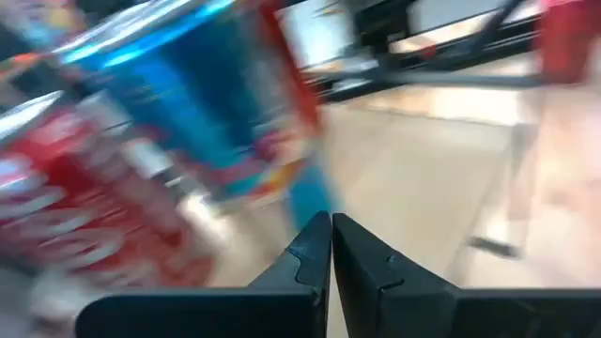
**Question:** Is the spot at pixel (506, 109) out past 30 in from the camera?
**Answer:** No

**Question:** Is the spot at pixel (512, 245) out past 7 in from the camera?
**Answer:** Yes

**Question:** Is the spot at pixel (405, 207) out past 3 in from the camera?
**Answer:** Yes

